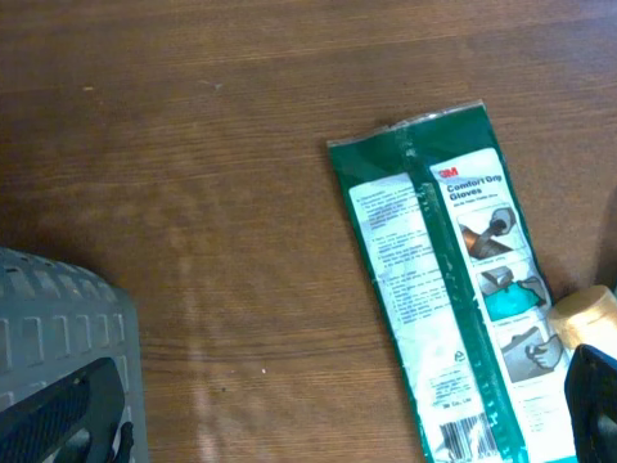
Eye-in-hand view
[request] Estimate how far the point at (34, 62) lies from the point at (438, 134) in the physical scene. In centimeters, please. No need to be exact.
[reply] 40 cm
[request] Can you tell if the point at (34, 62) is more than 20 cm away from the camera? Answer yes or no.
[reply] yes
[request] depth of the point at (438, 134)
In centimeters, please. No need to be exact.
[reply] 35 cm
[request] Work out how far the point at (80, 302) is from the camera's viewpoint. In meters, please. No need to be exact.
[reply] 0.28 m
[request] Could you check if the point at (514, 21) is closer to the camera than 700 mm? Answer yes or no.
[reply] yes
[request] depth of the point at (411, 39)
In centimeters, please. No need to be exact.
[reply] 37 cm
